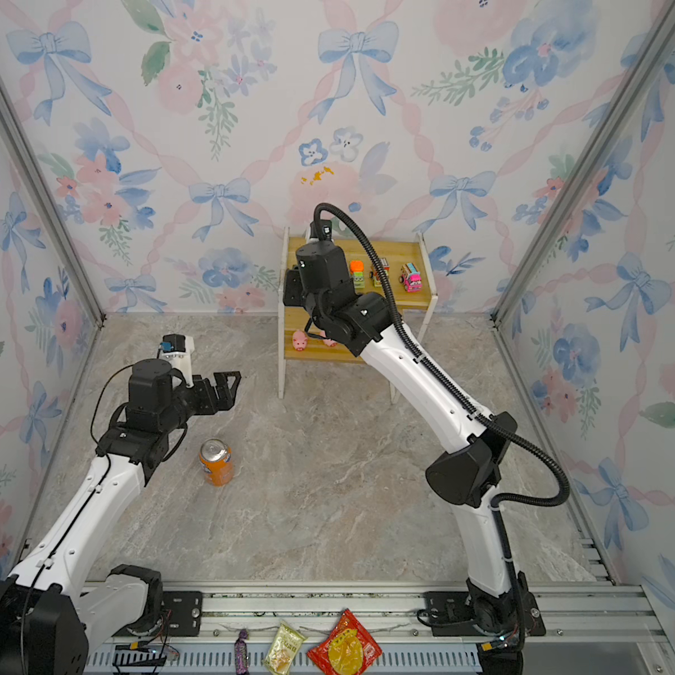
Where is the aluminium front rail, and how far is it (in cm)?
(619, 616), 77.5 cm
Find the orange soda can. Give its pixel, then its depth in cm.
(215, 457), 83.2 cm
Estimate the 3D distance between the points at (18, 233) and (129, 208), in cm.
24.4
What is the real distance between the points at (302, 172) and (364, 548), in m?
0.81
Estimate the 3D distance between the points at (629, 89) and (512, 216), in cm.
30.2
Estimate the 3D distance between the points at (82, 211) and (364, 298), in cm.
76.8
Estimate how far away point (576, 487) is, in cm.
96.2
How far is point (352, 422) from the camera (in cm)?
101.7
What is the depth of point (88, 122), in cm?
85.8
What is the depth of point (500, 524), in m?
0.60
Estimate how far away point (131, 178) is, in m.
0.95
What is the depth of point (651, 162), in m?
0.78
